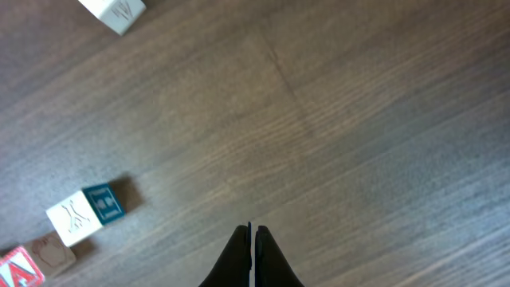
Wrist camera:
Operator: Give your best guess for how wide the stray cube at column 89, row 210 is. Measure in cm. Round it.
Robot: Just about 3 centimetres.
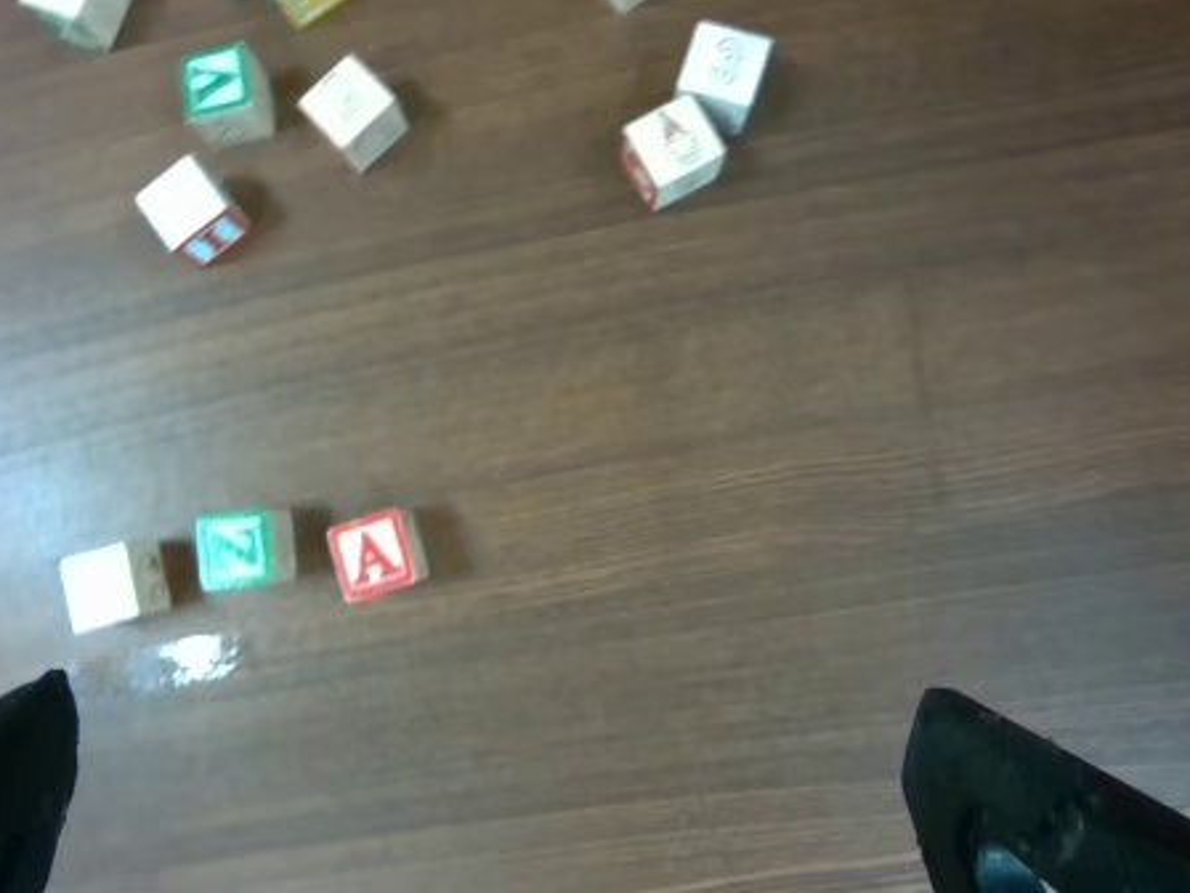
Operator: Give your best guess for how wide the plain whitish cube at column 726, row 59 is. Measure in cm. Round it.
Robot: Just about 3 centimetres.
